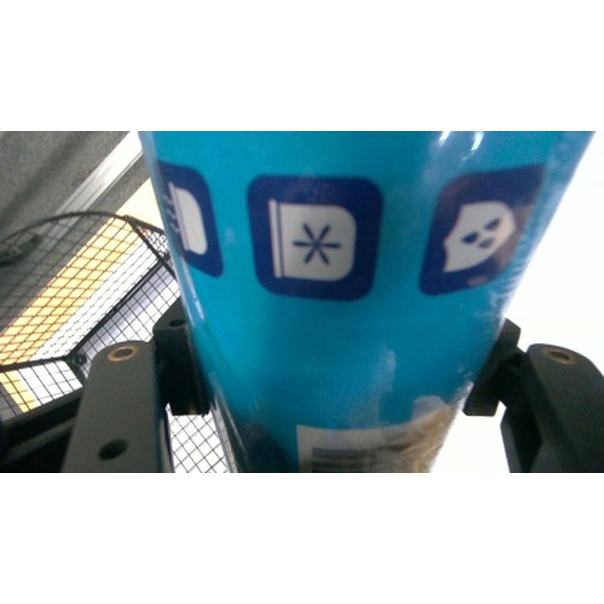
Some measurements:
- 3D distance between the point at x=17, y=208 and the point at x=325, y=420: 1456 mm.
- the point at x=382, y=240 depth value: 40 mm.
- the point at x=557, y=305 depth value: 293 mm.
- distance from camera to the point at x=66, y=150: 1043 mm.
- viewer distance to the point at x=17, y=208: 1067 mm.
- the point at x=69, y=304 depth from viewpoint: 349 mm.
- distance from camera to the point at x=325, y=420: 60 mm.
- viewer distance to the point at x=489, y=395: 82 mm.
